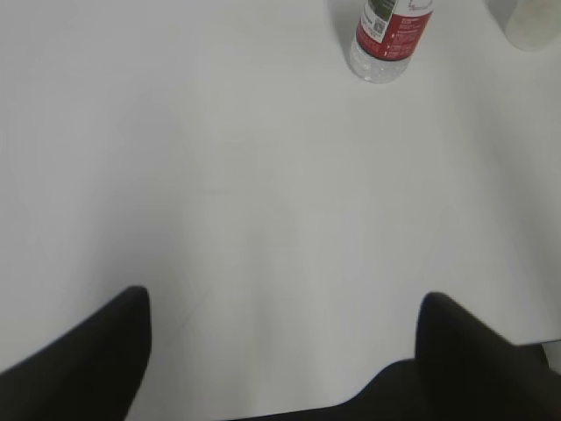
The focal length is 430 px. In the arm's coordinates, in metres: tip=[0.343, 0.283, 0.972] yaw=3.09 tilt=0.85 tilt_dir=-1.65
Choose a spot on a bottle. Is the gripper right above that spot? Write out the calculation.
Bottle: pixel (392, 25)
Where the gripper would land: (272, 381)
Error right in the picture ~ 0.091 m
Error up in the picture ~ 0.269 m
Picture right, in the arm's axes = (cos(yaw), sin(yaw)) = (cos(3.09), sin(3.09)) = (-0.999, 0.052)
Picture up, in the arm's axes = (-sin(yaw), cos(yaw)) = (-0.052, -0.999)
Move = error right * picture right + error up * picture up = 0.091 * (-0.999, 0.052) + 0.269 * (-0.052, -0.999) = (-0.105, -0.264) m
Goal = tip + move = (0.343, 0.283) + (-0.105, -0.264) = (0.238, 0.019) m
Length of the move = sqrt((-0.105)**2 + (-0.264)**2) = 0.284 m
Lined up (within 0.02 m)? 0.284 >= 0.02, so no
